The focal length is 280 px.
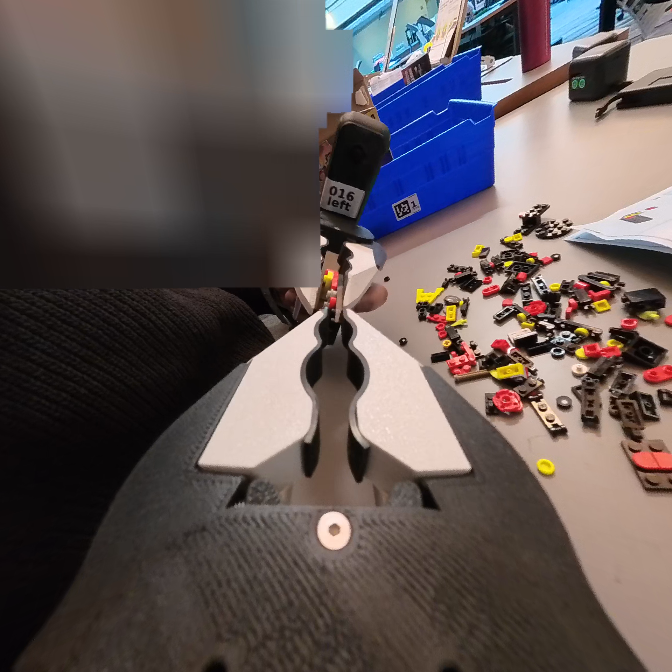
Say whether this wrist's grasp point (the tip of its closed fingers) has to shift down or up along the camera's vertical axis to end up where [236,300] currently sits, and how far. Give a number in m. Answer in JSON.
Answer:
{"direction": "up", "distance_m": 0.024}

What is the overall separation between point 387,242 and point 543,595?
1.546ft

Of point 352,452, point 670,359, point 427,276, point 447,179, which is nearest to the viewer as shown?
point 352,452

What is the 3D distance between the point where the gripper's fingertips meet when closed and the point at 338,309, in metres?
0.002

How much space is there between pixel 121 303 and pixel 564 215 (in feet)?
1.399

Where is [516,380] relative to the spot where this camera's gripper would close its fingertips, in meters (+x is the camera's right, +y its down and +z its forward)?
(0.126, 0.046, 0.044)

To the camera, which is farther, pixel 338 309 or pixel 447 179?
pixel 447 179

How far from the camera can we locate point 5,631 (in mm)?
131

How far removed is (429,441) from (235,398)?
0.177ft

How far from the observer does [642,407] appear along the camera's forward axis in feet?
0.516

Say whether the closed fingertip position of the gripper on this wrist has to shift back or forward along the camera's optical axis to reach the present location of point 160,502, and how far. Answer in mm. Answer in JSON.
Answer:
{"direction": "back", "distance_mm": 95}

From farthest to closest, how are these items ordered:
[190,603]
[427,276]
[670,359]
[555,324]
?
[427,276] > [555,324] > [670,359] > [190,603]

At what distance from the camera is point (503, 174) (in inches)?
17.51

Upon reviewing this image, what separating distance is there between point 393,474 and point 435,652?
0.031 meters

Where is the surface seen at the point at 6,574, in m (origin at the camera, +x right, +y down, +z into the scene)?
(-0.154, 0.111, 0.132)

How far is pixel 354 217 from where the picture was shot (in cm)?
28.3

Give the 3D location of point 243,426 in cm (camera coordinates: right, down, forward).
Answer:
(-2.4, 2.3, 7.3)

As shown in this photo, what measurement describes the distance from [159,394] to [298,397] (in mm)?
170

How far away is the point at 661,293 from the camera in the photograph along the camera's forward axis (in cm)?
20.1

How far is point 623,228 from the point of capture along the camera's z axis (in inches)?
9.44

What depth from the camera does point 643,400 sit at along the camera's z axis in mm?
162

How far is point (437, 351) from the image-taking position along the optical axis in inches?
10.25

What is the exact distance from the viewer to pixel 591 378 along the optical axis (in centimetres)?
18.0

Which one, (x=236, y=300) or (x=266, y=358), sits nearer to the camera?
(x=266, y=358)

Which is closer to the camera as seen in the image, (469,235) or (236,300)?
(236,300)

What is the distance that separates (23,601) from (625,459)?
1.020 feet

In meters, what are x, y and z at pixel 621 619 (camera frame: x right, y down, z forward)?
(0.118, 0.117, 0.116)
